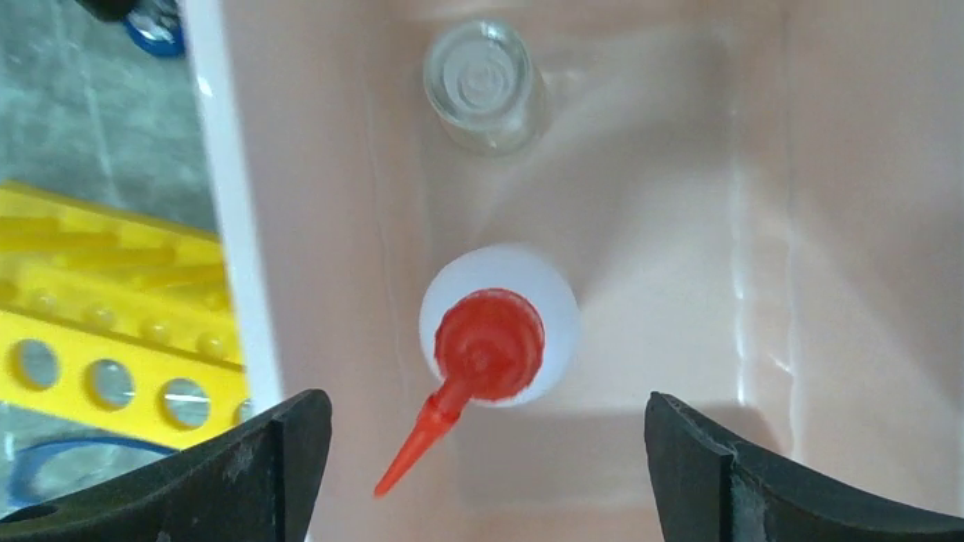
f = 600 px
With the gripper as reference, the pink plastic tub located at (854, 208) sits to the right.
